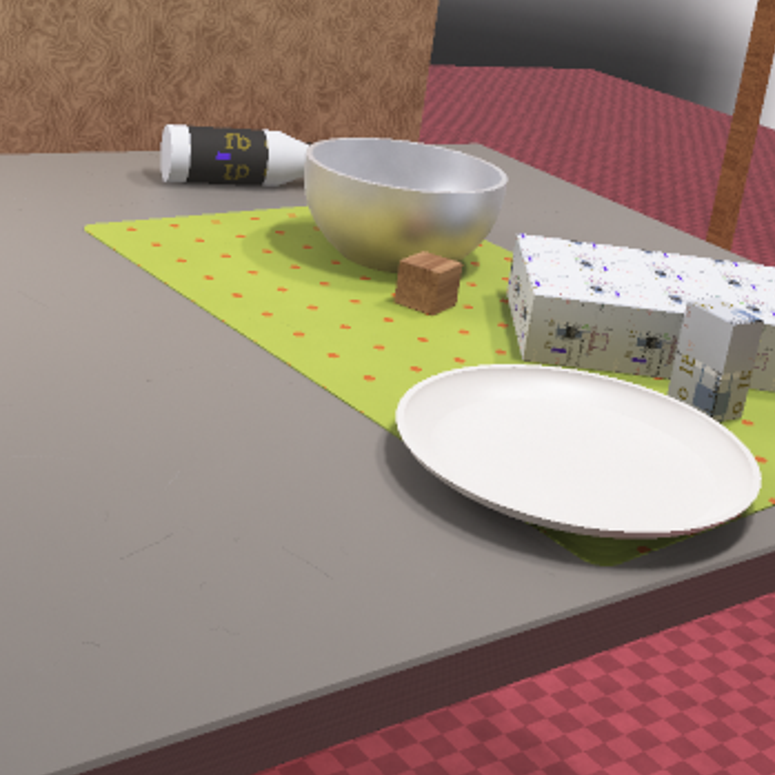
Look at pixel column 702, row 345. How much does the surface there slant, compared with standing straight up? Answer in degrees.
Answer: 0
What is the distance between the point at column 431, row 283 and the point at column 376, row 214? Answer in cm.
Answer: 6.8
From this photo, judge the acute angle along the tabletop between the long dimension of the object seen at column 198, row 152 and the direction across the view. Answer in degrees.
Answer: 19
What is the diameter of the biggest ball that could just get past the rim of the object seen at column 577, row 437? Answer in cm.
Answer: 18.0
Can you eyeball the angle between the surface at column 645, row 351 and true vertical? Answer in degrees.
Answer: 0
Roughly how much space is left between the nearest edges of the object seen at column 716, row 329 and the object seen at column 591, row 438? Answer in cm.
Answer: 2.5
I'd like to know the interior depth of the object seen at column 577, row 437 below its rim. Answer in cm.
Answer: 1.2
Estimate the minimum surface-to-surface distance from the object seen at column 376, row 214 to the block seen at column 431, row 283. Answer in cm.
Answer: 1.2
